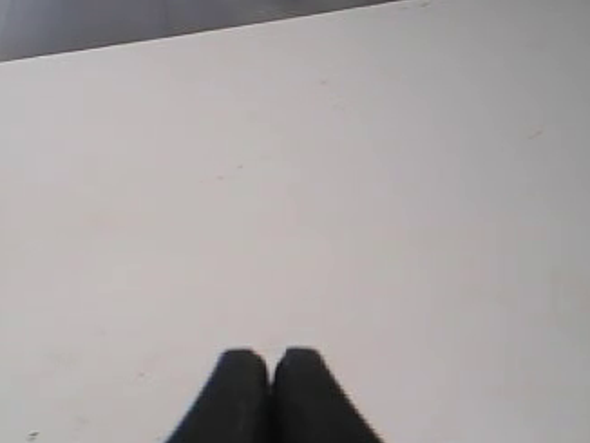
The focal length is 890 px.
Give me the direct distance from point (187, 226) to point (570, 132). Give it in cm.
That's roughly 22.0 cm.
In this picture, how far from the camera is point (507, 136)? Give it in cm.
Looks like 51.3 cm.
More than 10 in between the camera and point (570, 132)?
Yes
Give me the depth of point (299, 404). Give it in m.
The camera is 0.099 m from point (299, 404).
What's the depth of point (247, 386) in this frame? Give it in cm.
Close to 10.3 cm.
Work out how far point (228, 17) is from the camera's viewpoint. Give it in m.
It's roughly 0.831 m from the lens.
